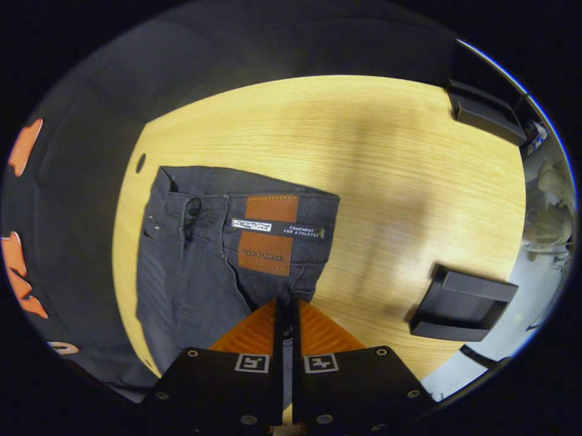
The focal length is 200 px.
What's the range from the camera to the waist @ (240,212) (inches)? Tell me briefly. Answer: The waist @ (240,212) has a depth from the camera of 6 in.
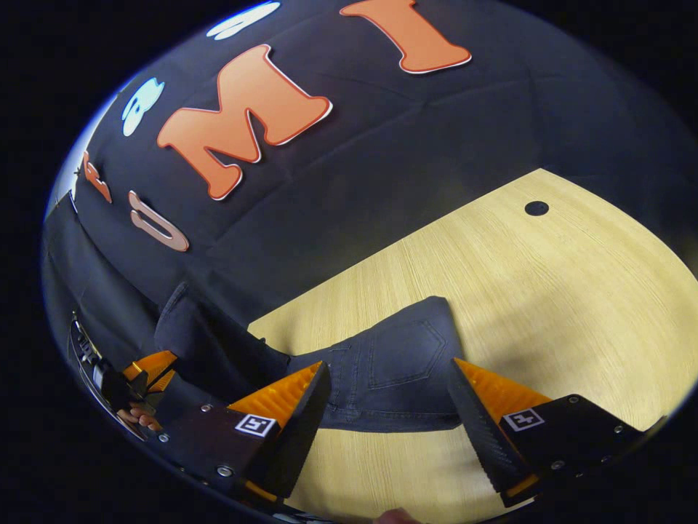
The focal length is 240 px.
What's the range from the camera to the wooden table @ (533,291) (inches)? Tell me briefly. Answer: The wooden table @ (533,291) has a depth from the camera of 10 in.
